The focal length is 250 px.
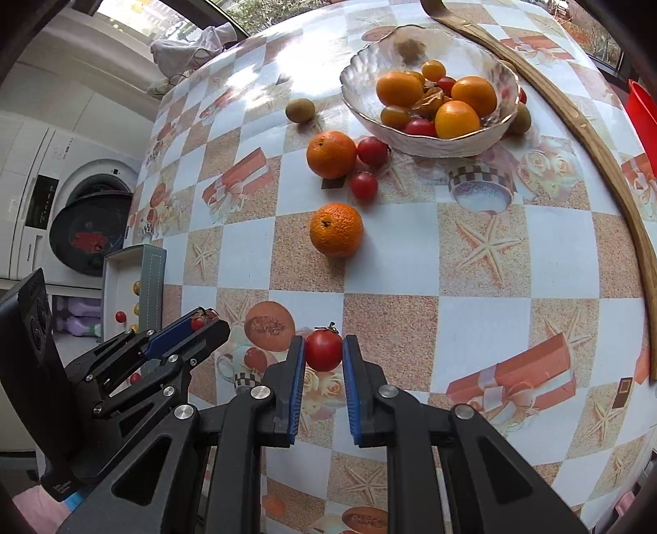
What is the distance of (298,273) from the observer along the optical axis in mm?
195

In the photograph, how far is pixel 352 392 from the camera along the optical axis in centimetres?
8.1

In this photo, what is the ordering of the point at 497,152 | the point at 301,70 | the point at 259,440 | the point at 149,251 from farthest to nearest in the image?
the point at 149,251
the point at 301,70
the point at 497,152
the point at 259,440

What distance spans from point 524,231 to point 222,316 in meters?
0.260

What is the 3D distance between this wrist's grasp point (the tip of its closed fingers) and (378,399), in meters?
0.059

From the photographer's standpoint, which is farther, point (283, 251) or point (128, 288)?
point (128, 288)

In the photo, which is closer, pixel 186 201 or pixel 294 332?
pixel 294 332

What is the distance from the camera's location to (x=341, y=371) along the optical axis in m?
0.173

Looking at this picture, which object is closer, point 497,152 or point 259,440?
point 259,440

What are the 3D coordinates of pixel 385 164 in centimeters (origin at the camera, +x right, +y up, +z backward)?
(4.8, 8.7, -17.2)

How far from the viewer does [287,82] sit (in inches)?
8.98

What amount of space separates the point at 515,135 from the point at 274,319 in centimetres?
24.7

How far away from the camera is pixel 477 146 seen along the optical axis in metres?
0.115

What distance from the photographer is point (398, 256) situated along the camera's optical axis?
16.3cm

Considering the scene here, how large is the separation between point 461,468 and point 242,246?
226mm

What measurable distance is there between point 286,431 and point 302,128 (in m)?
0.239

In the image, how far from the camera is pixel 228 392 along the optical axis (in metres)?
0.219

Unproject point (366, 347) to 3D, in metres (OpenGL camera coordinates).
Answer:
(0.030, -0.046, -0.167)

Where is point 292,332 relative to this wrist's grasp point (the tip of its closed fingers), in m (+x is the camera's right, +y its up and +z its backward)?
(-0.024, -0.004, -0.064)

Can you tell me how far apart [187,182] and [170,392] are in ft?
0.915

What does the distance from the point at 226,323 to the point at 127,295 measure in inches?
12.24

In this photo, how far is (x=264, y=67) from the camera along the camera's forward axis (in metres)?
0.253

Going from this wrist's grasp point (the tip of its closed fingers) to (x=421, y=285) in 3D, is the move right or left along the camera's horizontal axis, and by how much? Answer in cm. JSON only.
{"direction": "right", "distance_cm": 6.4}

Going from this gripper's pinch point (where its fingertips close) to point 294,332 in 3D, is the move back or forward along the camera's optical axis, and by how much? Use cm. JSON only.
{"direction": "forward", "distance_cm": 6.3}

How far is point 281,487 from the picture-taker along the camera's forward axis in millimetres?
184

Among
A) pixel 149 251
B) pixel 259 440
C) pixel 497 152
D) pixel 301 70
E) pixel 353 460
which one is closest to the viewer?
pixel 259 440

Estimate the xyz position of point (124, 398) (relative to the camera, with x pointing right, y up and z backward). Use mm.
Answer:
(-106, -63, -93)
